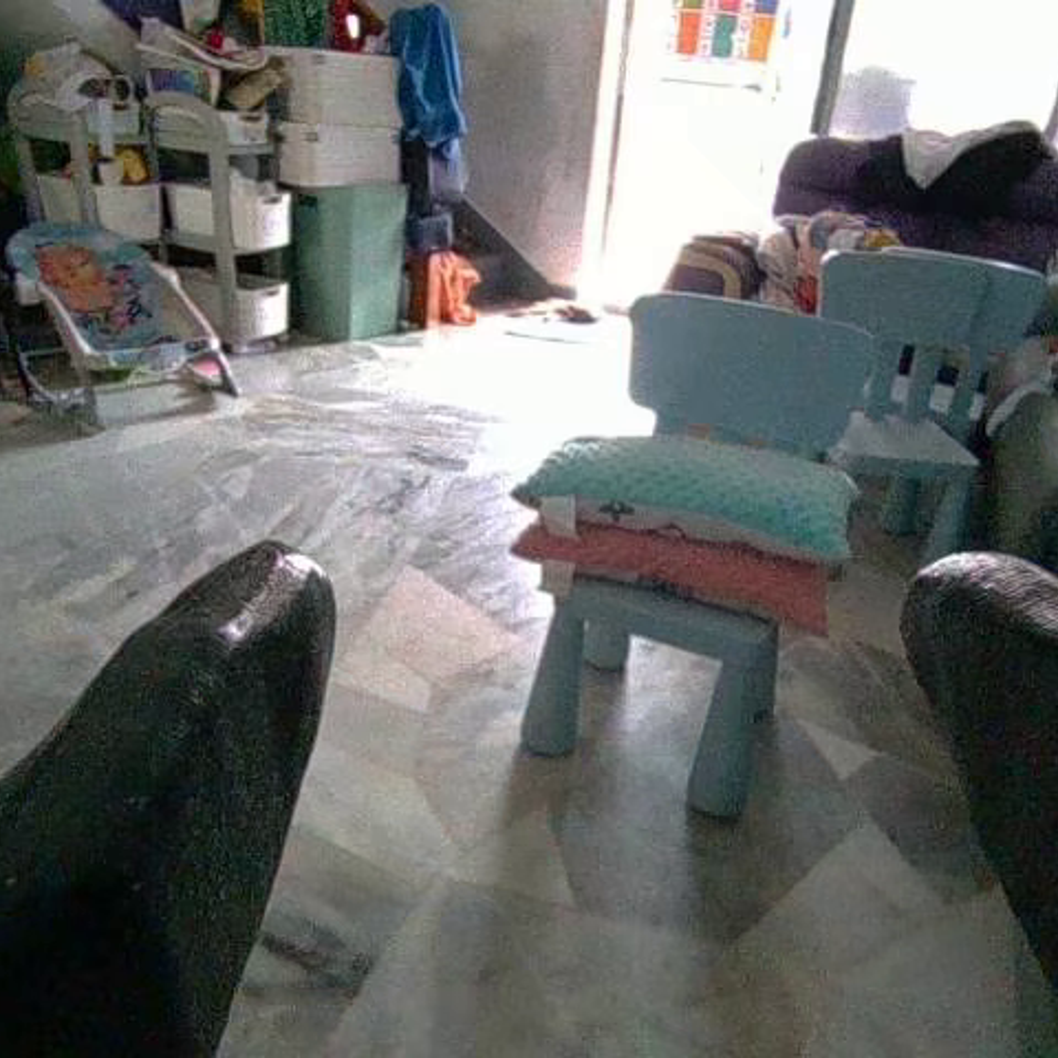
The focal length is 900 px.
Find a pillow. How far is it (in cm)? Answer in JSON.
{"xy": [686, 486], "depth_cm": 117.9}
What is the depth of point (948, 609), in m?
0.095
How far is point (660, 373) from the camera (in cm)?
137.8
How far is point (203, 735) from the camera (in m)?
0.068
